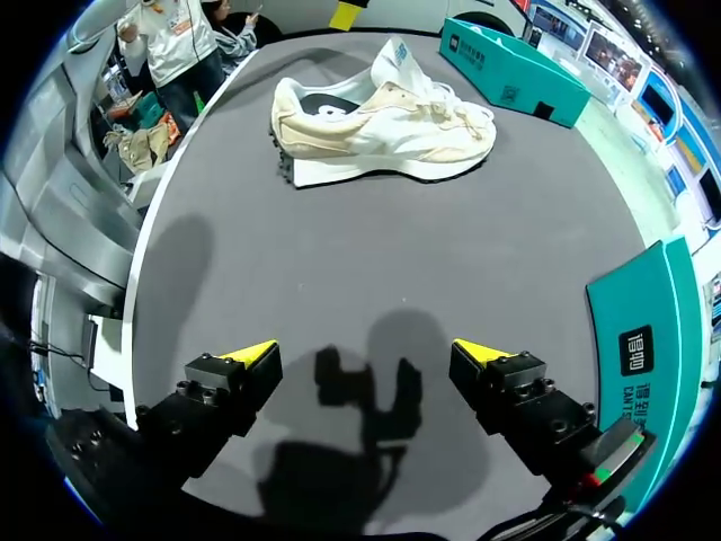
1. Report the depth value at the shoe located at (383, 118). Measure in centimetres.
19.9 centimetres, roughly.
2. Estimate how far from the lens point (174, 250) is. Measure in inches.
Maybe 9.4 inches.
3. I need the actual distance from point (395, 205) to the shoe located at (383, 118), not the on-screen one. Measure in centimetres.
About 9.7 centimetres apart.
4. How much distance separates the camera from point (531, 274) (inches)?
8.9 inches from the camera.
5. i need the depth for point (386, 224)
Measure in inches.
Roughly 9.9 inches.
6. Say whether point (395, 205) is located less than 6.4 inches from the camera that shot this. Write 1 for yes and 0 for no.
0
